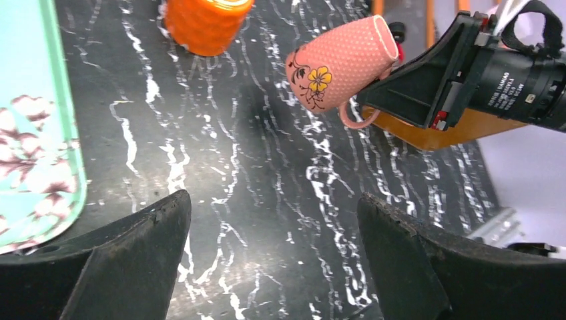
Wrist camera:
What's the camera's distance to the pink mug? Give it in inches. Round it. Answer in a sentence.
From the lens, the pink mug is about 11 inches away.
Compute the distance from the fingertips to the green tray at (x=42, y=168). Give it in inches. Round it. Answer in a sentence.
Distance from the claw tips to the green tray is estimated at 9 inches.
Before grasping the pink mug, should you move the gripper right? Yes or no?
yes
